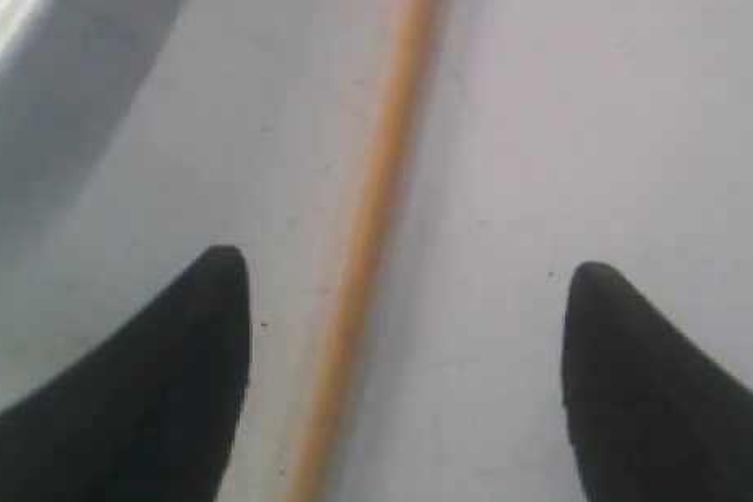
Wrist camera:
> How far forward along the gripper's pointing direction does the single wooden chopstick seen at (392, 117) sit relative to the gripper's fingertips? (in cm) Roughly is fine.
6 cm or so.
